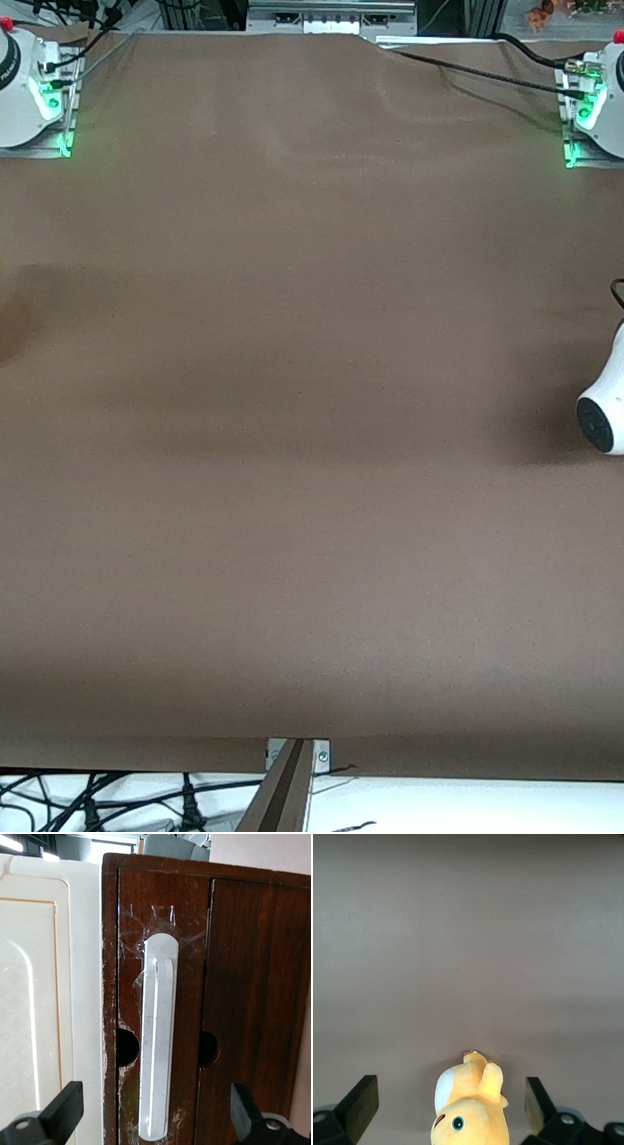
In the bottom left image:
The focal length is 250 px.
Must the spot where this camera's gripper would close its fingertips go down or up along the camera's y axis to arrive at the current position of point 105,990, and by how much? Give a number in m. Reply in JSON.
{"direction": "up", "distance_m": 0.054}

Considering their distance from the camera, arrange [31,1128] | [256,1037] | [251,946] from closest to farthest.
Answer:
[31,1128], [251,946], [256,1037]

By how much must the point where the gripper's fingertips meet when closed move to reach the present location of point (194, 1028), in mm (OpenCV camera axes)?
(39, -16, 83)

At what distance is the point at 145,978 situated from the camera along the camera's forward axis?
0.22 m

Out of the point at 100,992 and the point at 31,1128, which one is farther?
the point at 100,992

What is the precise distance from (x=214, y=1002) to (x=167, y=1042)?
6.6 cm

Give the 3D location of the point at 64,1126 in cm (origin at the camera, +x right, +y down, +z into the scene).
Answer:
(-4.4, 6.6, 12.3)

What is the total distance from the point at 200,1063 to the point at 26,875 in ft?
0.77

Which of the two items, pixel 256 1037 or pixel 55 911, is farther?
pixel 256 1037

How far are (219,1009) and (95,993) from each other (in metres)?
0.12

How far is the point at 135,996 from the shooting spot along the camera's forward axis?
0.23m

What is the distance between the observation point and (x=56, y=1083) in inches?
9.96

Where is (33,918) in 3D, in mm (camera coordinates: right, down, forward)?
(-105, -61, 225)

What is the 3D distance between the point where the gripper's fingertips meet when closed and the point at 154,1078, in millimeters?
58

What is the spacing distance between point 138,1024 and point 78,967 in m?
0.08

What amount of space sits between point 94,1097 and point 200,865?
0.24 m

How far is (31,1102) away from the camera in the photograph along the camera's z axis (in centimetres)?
25.5

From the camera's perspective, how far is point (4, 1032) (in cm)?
24.2

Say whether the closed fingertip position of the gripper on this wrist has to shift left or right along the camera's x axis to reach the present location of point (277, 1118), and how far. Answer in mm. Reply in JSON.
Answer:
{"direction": "right", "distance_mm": 56}

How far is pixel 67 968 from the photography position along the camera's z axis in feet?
0.77

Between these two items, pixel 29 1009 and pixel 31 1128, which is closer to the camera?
pixel 31 1128

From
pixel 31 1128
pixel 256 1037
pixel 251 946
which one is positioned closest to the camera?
pixel 31 1128

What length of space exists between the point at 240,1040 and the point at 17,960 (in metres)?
0.23

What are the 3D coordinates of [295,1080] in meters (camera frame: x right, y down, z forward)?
(0.160, 0.105, 0.273)

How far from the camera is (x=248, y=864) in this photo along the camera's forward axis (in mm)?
387

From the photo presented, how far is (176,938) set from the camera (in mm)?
227

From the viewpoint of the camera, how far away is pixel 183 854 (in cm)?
145.5
